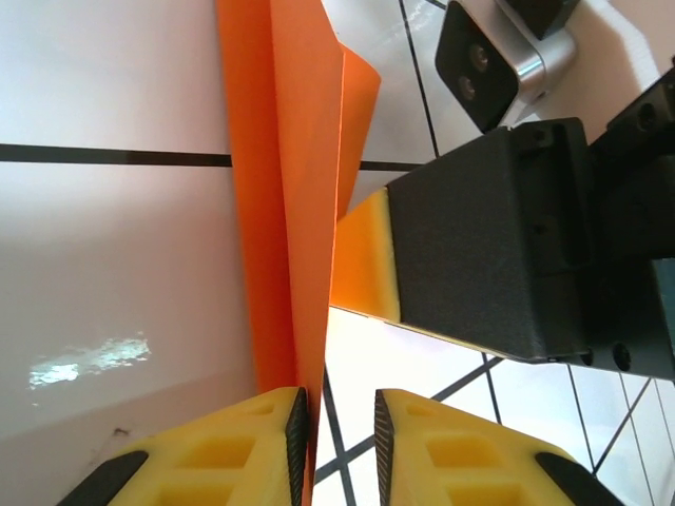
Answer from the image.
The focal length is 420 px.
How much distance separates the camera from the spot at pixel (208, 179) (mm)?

Estimated at 121 mm.

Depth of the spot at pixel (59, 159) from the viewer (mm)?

Maybe 96 mm.

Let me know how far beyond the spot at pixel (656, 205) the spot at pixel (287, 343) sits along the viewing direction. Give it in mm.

Around 44 mm deeper.

